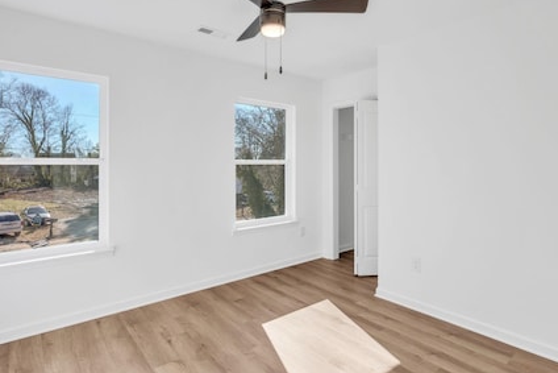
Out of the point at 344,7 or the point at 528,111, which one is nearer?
the point at 344,7

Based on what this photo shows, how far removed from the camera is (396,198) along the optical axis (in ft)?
11.3

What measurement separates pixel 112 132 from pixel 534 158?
11.3ft

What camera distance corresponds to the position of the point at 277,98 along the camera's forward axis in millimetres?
4503

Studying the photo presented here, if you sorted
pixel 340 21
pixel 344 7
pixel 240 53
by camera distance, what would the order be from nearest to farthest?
1. pixel 344 7
2. pixel 340 21
3. pixel 240 53

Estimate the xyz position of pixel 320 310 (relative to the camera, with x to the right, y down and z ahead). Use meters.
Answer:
(0.39, 1.14, 3.36)

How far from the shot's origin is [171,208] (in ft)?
11.9

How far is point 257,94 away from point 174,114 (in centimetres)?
113

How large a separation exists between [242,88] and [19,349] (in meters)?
3.14

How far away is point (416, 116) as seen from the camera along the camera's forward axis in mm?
3234

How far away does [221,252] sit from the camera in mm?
4073

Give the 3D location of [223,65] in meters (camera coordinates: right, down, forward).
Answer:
(-0.63, -1.37, 3.95)

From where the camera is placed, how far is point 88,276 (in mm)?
3172

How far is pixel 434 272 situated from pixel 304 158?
231 cm

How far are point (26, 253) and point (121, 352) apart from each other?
44.8 inches

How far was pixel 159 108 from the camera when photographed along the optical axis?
137 inches

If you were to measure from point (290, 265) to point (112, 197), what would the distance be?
7.97 feet

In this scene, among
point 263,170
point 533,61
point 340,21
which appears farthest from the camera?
point 263,170

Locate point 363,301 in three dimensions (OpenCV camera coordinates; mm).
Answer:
(843, 1122, 3550)

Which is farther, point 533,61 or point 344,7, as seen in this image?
point 533,61

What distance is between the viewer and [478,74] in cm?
278

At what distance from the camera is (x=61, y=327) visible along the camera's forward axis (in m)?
3.02

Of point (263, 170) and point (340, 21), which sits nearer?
point (340, 21)
